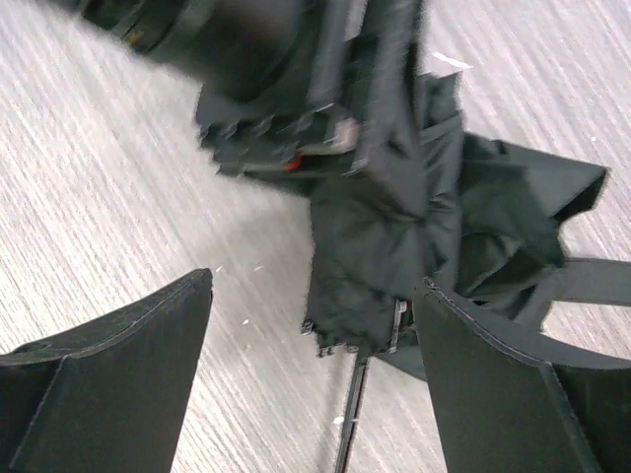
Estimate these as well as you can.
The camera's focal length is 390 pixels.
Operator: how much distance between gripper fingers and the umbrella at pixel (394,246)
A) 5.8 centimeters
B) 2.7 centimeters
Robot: A)
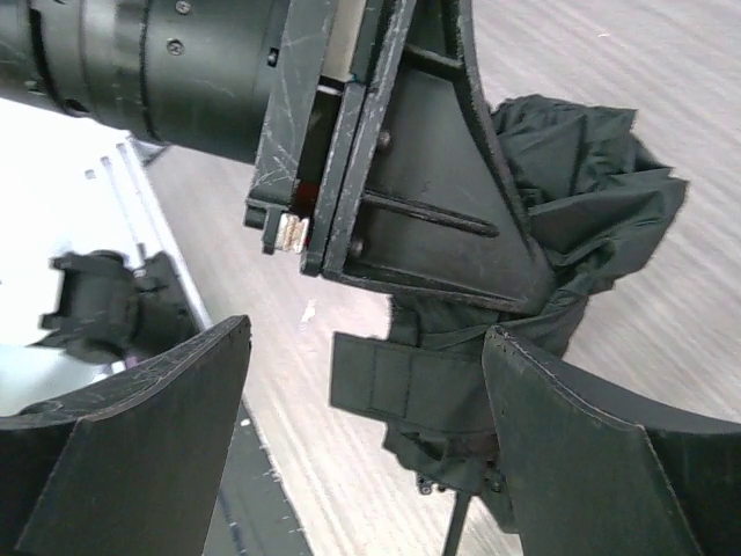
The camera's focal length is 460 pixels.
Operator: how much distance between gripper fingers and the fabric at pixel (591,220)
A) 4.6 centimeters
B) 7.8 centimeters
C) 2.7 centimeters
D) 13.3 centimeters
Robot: B)
